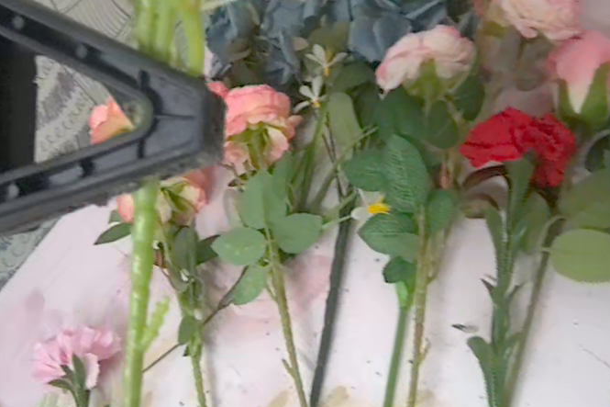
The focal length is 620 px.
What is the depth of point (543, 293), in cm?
39.7
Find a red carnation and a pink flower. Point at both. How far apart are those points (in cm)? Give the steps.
Red carnation: pixel (513, 133), depth ≈ 39.1 cm
Pink flower: pixel (439, 46), depth ≈ 44.0 cm
Offset across the image ≈ 7.2 cm
Depth offset = 44.0 − 39.1 = 4.9 cm
Straight-line distance = √(offset across the image² + depth offset²) = √(7.2² + 4.9²) = 8.7 cm
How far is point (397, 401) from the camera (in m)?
0.405
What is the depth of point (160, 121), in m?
0.142
